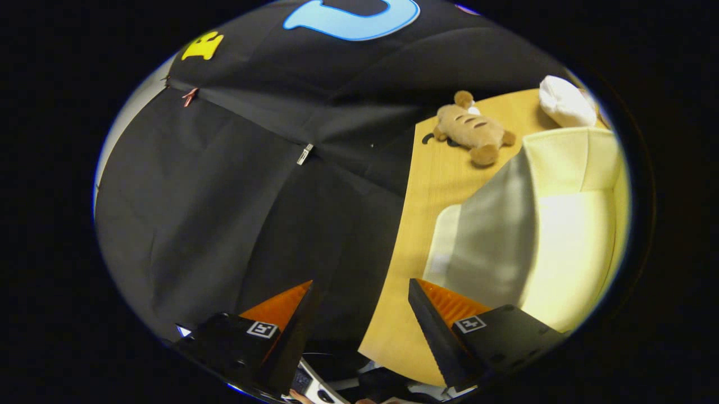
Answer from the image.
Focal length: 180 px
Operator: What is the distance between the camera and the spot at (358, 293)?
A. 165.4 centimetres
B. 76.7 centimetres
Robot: B. 76.7 centimetres
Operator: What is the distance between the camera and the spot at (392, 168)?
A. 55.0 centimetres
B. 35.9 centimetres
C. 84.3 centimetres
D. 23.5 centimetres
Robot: C. 84.3 centimetres
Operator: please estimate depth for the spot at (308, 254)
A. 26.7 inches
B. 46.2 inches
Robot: A. 26.7 inches
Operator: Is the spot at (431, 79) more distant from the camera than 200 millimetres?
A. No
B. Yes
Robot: B. Yes
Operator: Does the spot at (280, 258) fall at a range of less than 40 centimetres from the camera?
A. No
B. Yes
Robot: A. No
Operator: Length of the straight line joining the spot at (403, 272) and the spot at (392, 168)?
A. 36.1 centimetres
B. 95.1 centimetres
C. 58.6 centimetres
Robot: C. 58.6 centimetres
